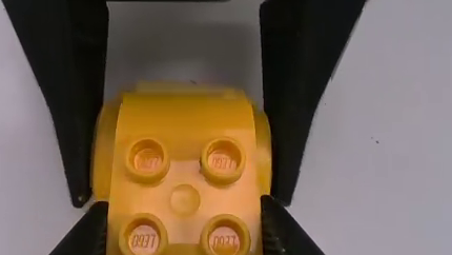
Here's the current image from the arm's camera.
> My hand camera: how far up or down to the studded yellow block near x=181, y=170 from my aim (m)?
up by 0.015
